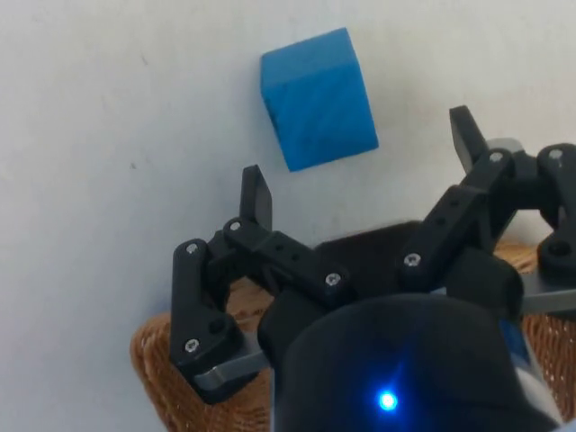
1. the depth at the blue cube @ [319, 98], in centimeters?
The depth is 26.1 cm.
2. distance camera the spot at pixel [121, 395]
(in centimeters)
That's 47.3 cm.
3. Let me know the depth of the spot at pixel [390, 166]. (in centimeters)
I'd say 34.4 cm.
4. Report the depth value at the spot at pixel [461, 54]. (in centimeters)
Looks like 30.3 cm.
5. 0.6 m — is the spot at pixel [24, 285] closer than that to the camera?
Yes
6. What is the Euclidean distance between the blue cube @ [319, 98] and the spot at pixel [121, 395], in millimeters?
It's about 337 mm.
